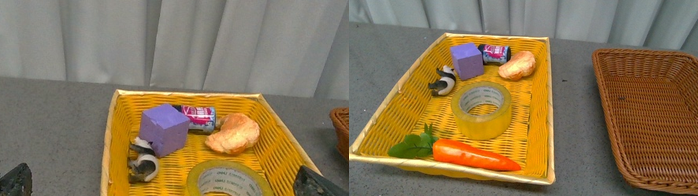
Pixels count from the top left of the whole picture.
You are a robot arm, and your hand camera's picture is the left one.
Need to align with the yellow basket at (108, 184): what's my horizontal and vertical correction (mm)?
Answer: 38 left, 197 down
